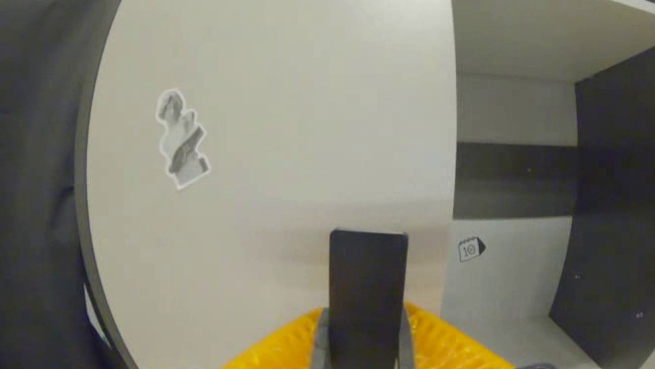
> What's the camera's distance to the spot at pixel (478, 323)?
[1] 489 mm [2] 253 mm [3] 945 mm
1
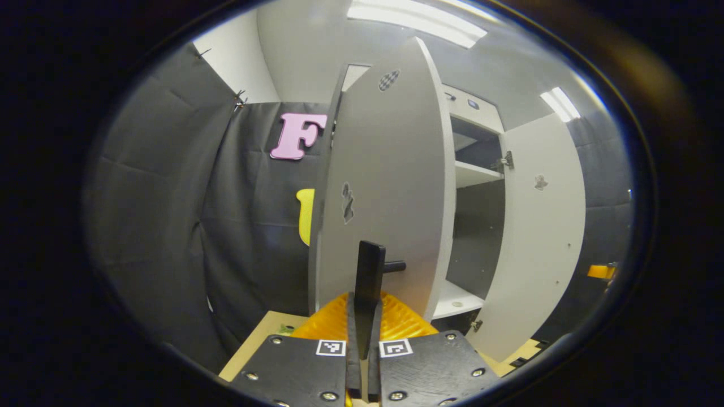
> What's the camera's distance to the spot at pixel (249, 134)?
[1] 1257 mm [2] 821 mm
2
